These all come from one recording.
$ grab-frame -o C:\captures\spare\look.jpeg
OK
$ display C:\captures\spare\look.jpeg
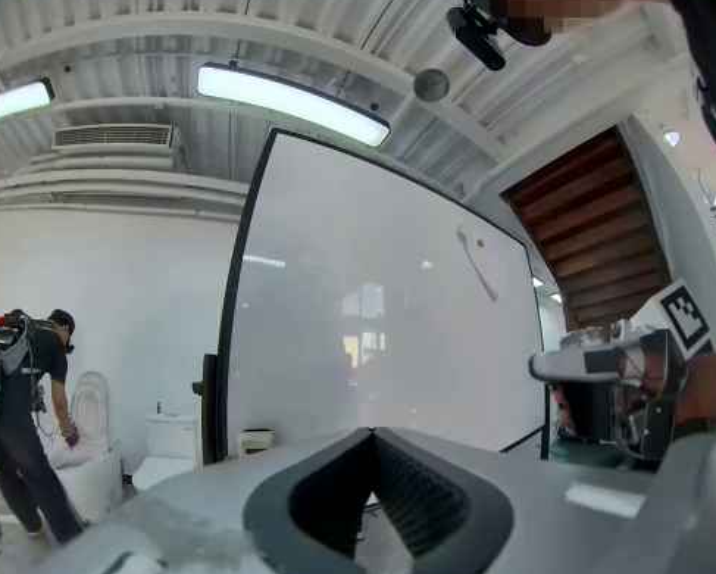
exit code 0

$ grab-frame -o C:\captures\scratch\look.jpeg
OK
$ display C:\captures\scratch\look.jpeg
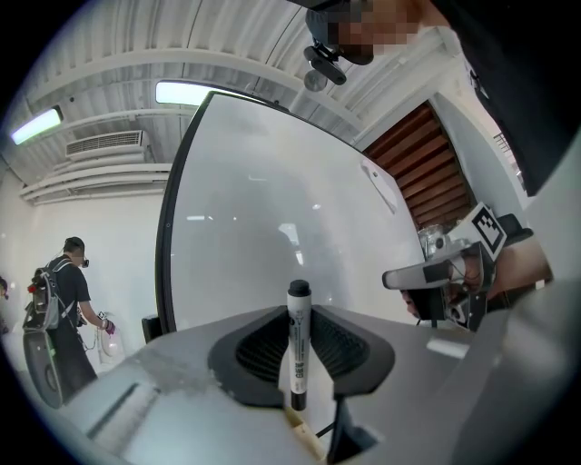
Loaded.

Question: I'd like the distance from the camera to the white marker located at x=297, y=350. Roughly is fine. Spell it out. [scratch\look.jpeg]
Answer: ten centimetres

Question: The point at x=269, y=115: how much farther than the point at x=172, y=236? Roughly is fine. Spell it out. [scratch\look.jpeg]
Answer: twenty centimetres

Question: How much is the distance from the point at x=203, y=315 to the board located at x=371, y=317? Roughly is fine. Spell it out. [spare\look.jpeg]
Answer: one hundred ninety-one centimetres

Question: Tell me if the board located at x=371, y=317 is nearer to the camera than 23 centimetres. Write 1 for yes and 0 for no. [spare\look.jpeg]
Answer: 0

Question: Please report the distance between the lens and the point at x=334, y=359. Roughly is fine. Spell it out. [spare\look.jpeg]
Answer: forty-two centimetres

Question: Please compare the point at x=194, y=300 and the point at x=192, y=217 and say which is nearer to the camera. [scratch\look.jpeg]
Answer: the point at x=194, y=300

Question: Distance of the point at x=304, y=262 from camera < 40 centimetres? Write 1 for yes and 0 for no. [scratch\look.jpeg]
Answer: 1

